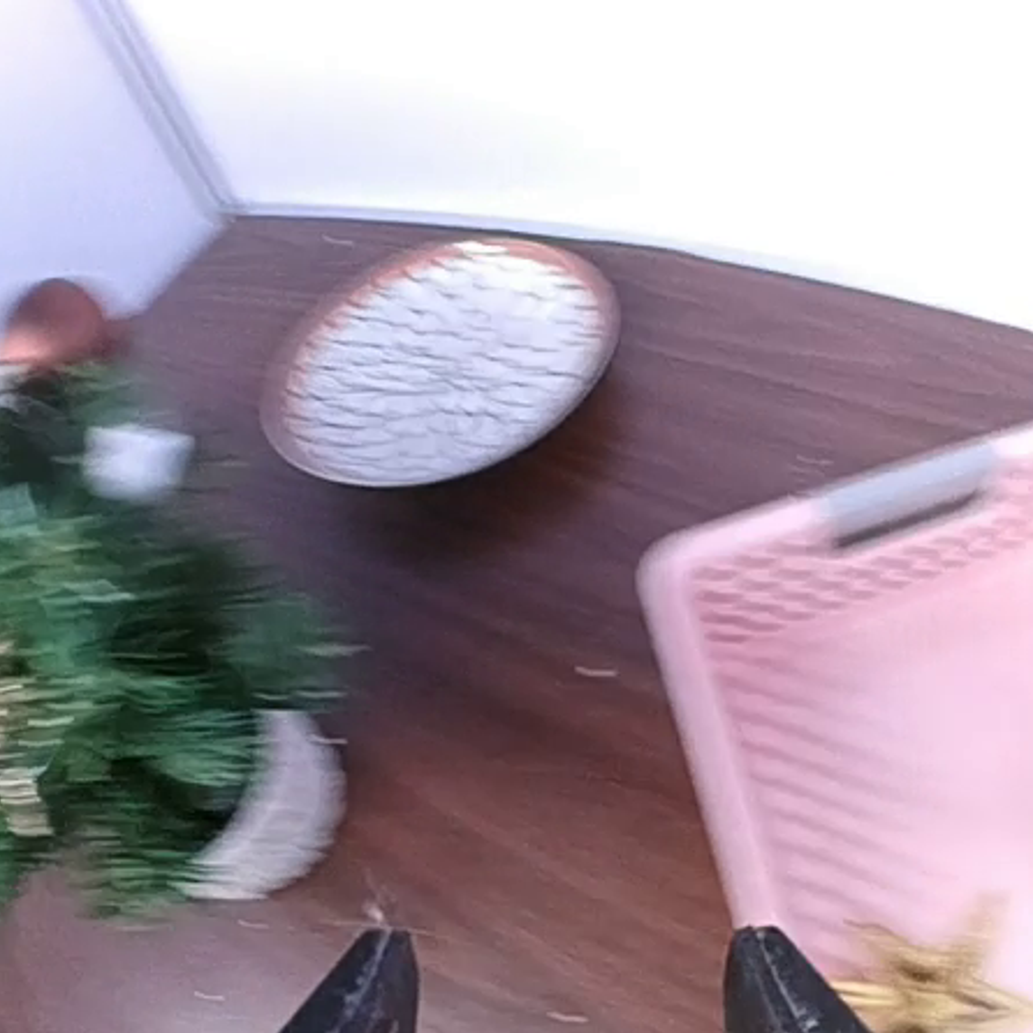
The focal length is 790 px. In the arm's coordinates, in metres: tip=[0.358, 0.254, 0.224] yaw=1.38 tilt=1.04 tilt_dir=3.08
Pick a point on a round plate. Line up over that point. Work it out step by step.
Round plate: pixel (466, 346)
Spot straight below the gripper: (692, 1005)
Error right in the picture ≈ -0.101 m
Error up in the picture ≈ 0.363 m
Picture right, in the arm's axes = (cos(yaw), sin(yaw)) = (cos(1.38), sin(1.38)) = (0.190, 0.982)
Picture up, in the arm's axes = (-sin(yaw), cos(yaw)) = (-0.982, 0.190)
Move = error right * picture right + error up * picture up = -0.101 * (0.190, 0.982) + 0.363 * (-0.982, 0.190) = (-0.376, -0.030) m
New position = tip + move = (0.358, 0.254) + (-0.376, -0.030) = (-0.018, 0.224) m
Length of the move = sqrt((-0.376)^2 + (-0.030)^2) = 0.377 m
Already lined up (within 0.02 m)? 0.377 >= 0.02, so no
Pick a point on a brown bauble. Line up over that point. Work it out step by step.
Brown bauble: pixel (54, 330)
Spot straight below the gripper: (692, 1005)
Error right in the picture ≈ -0.155 m
Error up in the picture ≈ 0.164 m
Picture right, in the arm's axes = (cos(yaw), sin(yaw)) = (cos(1.38), sin(1.38)) = (0.190, 0.982)
Picture up, in the arm's axes = (-sin(yaw), cos(yaw)) = (-0.982, 0.190)
Move = error right * picture right + error up * picture up = -0.155 * (0.190, 0.982) + 0.164 * (-0.982, 0.190) = (-0.190, -0.121) m
New position = tip + move = (0.358, 0.254) + (-0.190, -0.121) = (0.168, 0.133) m
Length of the move = sqrt((-0.190)^2 + (-0.121)^2) = 0.225 m
Already lined up (within 0.02 m)? 0.225 >= 0.02, so no
